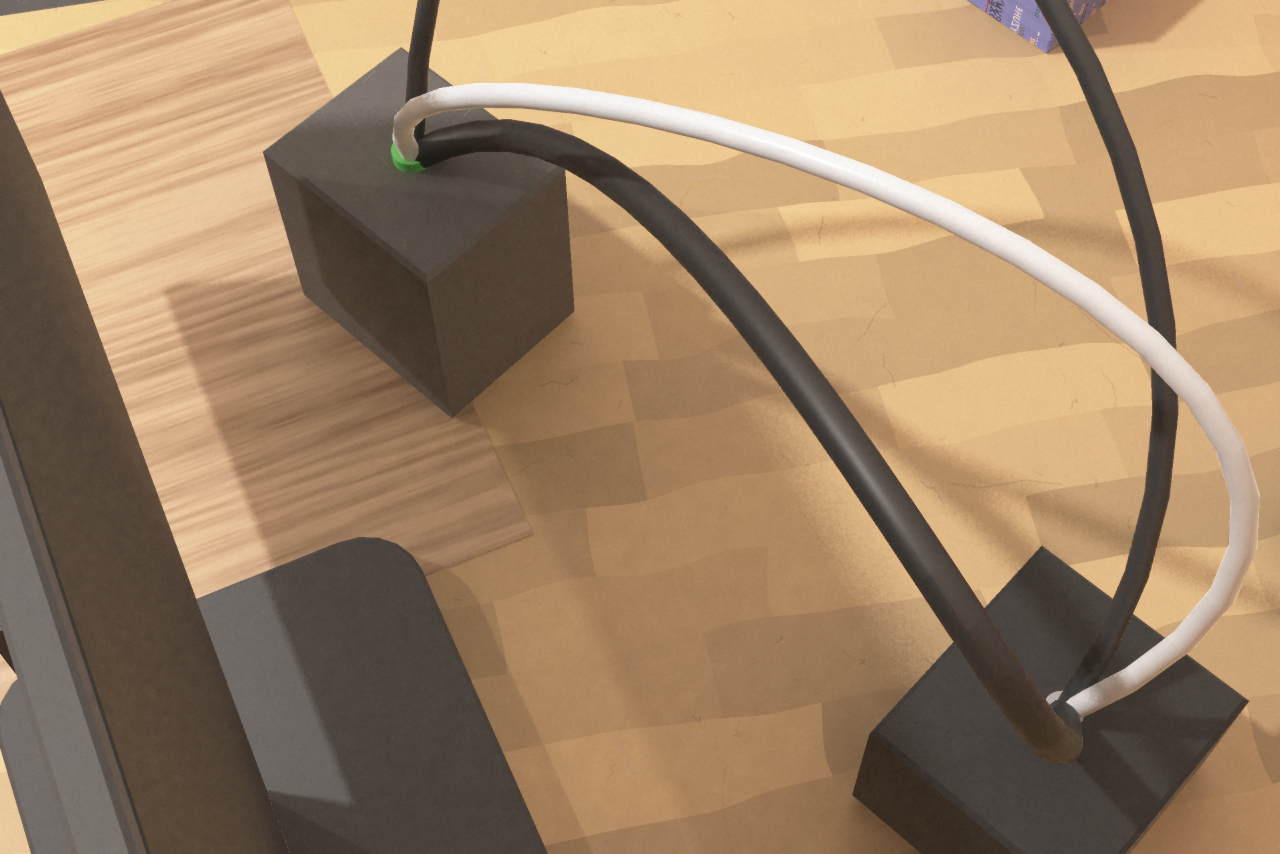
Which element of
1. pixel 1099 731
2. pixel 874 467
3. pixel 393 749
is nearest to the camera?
pixel 874 467

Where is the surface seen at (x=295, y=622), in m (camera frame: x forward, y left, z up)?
(0.701, 0.133, -0.076)

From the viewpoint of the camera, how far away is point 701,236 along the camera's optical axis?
55.0 centimetres

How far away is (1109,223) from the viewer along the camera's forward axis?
810 mm

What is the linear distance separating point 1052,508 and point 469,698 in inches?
9.73

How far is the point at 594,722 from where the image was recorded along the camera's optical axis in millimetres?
691

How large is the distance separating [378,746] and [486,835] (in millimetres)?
54

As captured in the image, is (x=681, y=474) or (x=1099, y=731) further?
(x=681, y=474)

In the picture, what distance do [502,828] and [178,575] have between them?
0.535ft

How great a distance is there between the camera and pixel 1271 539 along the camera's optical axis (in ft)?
2.391

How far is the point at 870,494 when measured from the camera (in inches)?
18.97

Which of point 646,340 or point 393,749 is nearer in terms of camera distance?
point 393,749

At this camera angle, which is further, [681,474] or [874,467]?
[681,474]

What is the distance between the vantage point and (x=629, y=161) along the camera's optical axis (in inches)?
32.65

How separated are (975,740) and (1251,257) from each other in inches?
11.85

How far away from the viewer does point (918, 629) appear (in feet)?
2.328

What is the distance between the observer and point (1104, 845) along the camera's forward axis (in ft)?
1.960

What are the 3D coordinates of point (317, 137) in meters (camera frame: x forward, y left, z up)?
(0.707, 0.126, 0.113)

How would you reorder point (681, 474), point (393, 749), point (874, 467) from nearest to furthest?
1. point (874, 467)
2. point (393, 749)
3. point (681, 474)

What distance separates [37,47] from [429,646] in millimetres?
377

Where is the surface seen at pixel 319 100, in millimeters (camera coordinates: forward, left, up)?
(848, 150, 153)

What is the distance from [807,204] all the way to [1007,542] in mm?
185

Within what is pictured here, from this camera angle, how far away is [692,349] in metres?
0.777
